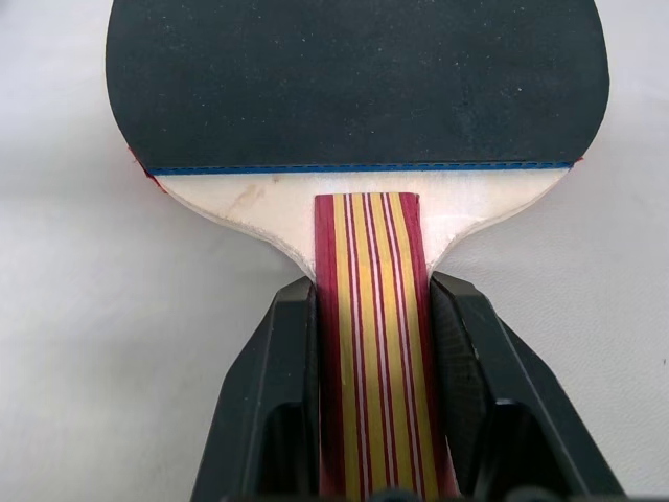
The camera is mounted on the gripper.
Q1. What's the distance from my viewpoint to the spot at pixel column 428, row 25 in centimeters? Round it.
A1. 11

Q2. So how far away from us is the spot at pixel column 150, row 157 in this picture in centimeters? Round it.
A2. 10

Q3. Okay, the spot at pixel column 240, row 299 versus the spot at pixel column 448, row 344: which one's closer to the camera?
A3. spot at pixel column 448, row 344

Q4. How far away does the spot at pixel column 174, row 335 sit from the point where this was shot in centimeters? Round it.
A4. 11

